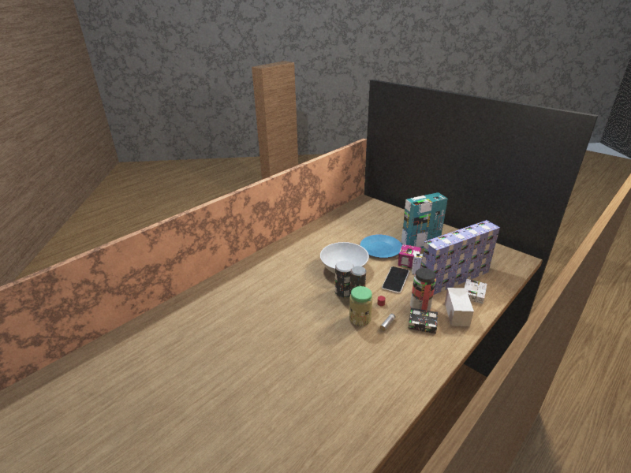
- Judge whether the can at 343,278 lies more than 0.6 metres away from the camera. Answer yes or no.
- yes
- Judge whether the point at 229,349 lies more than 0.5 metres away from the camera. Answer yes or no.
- yes
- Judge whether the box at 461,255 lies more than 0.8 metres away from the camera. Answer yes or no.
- yes
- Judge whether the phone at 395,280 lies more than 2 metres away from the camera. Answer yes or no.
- no
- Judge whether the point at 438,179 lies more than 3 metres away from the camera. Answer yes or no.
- no
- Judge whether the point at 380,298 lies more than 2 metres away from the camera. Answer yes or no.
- no
